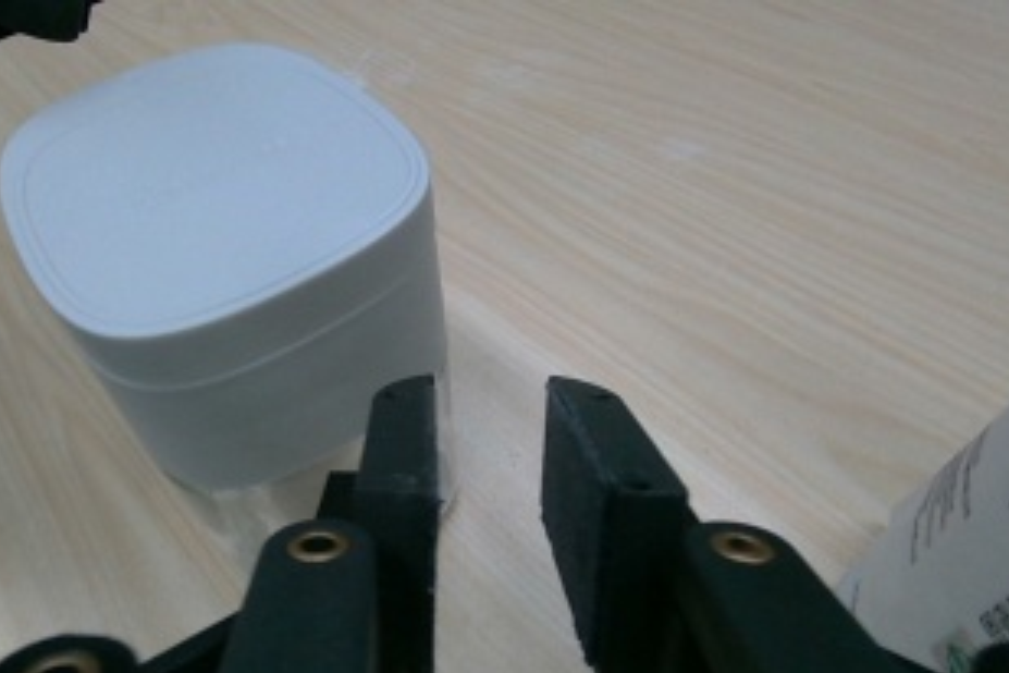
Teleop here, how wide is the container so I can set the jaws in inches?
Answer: 2.7
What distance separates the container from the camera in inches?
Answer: 4.6
